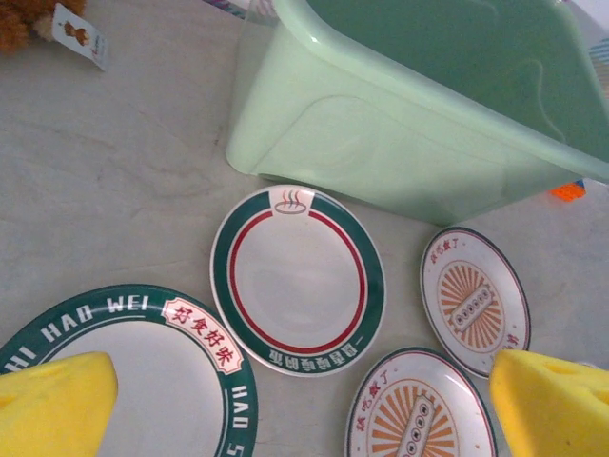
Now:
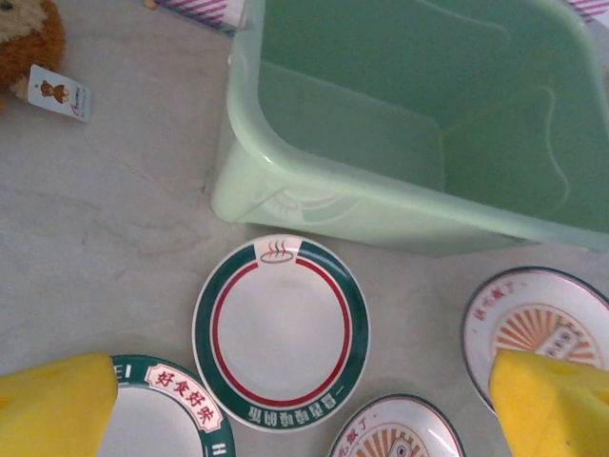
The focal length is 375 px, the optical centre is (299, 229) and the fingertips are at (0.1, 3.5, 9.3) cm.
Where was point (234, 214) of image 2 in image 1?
[250, 160]
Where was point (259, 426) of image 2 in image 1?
[281, 368]
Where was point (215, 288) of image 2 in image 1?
[231, 231]
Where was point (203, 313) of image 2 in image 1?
[220, 255]
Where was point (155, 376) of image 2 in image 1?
[172, 311]
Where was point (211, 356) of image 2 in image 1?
[230, 297]
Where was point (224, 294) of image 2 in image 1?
[239, 239]
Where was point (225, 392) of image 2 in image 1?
[244, 334]
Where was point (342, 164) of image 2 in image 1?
[383, 55]
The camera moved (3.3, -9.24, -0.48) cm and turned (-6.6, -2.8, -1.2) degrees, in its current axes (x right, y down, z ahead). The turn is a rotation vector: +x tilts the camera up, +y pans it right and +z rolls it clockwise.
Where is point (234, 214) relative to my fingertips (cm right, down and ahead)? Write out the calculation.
In image 1: (250, 160)
Lens distortion: small
With the camera's turn undone = (250, 160) rotated by (6.6, 2.8, 1.2) degrees = (269, 114)
Shift in y = 114 - 214 = -100 px
Pixels from centre = 114 - 229 = -115 px
Depth = (focal length * move down - pixels from centre * move ahead) / shift = (375 * (-9.24) - (-115) * (-0.48)) / (-100) = (-3465 - 55.2) / (-100) = -3520.2 / (-100) = 35.2 cm
Right of the camera = (x - centre x) * depth / focal length = (234 - 299) * 35.2 / 375 = -6.1 cm
Down from the camera = (y - centre y) * depth / focal length = (214 - 229) * 35.2 / 375 = -1.4 cm
Offset = (right, down, depth) - fingertips = (-6.1, -1.4, 35.2) - (0.1, 3.5, 9.3) = (-6.2, -4.9, 25.9) cm
Between the fingers? no
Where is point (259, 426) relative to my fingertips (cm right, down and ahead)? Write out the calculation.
In image 1: (281, 368)
Lens distortion: small
With the camera's turn undone = (281, 368) rotated by (6.6, 2.8, 1.2) degrees = (297, 320)
Shift in y = 320 - 426 = -106 px
Pixels from centre = 320 - 229 = 91 px
Depth = (focal length * move down - pixels from centre * move ahead) / shift = (375 * (-9.24) - 91 * (-0.48)) / (-106) = (-3465 - (-43.68)) / (-106) = -3421.32 / (-106) = 32.3 cm
Right of the camera = (x - centre x) * depth / focal length = (259 - 299) * 32.3 / 375 = -3.4 cm
Down from the camera = (y - centre y) * depth / focal length = (426 - 229) * 32.3 / 375 = 17.0 cm
Offset = (right, down, depth) - fingertips = (-3.4, 17.0, 32.3) - (0.1, 3.5, 9.3) = (-3.5, 13.5, 23.0) cm
Between the fingers? no
